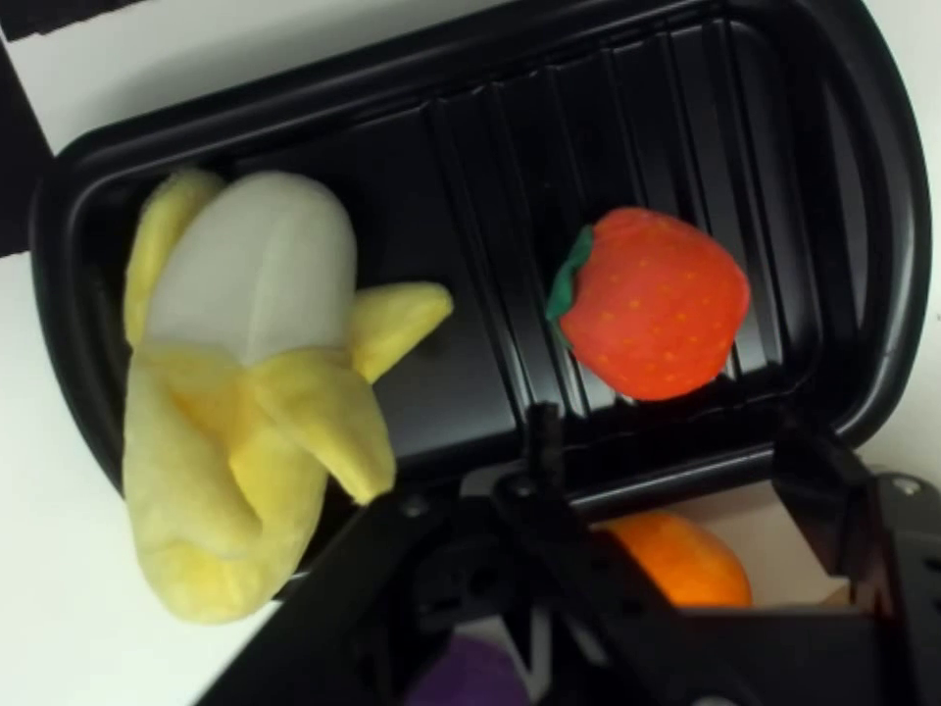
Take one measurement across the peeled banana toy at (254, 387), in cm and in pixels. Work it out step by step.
Actual size ≈ 12.4 cm
Edge pixels: (178, 616), (322, 185)
Size in the image = sqrt((322 - 178)^2 + (616 - 185)^2) = 454 px
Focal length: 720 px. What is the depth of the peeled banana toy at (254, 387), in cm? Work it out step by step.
Depth = focal length * actual size / size in the image = 720 * 12.4 / 454 = 19.7 cm
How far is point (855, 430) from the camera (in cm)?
22.2
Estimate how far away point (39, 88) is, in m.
0.221
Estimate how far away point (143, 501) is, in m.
0.190
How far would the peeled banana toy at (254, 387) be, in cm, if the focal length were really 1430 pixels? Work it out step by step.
Depth = focal length * actual size / size in the image = 1430 * 12.4 / 454 = 39.1 cm
